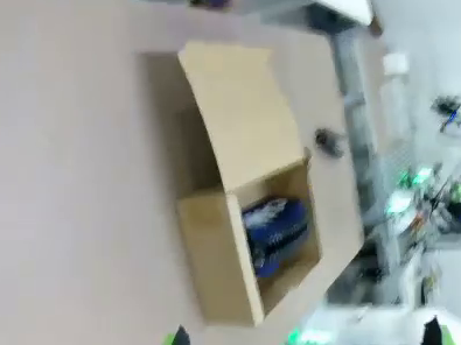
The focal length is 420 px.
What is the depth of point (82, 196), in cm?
42.7
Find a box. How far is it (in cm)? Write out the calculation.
Position in the image: (244, 108)
Endpoints: (224, 46), (261, 321)
Apparent size = sqrt((261 - 224)^2 + (321 - 46)^2) = 277 px
True size: about 37.7 cm
Distance from the camera = focal length * true size / apparent size = 420 * 37.7 / 277 = 57.2 cm
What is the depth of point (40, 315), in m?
0.366
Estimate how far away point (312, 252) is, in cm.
74.2
